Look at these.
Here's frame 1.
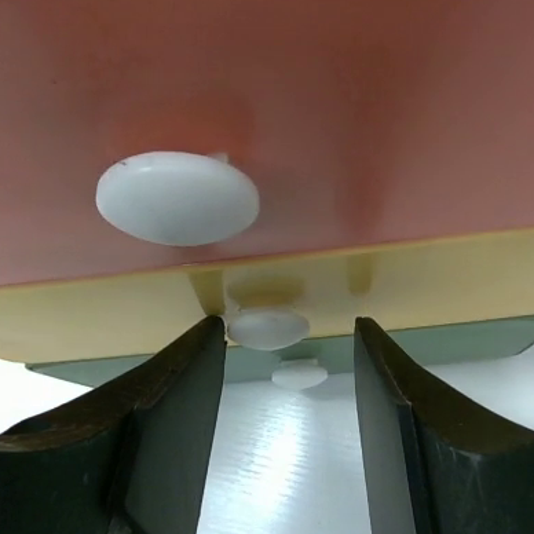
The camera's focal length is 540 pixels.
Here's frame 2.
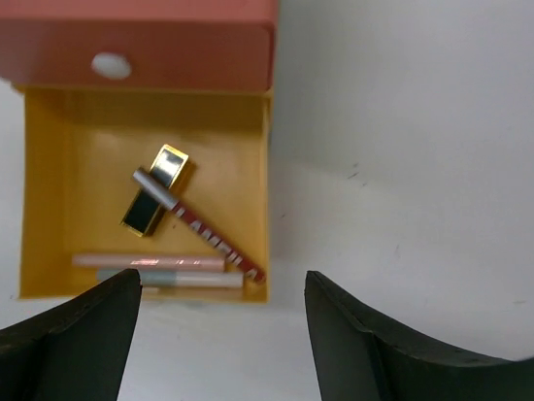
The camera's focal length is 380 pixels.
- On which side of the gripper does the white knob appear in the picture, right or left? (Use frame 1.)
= left
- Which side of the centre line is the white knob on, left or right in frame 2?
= left
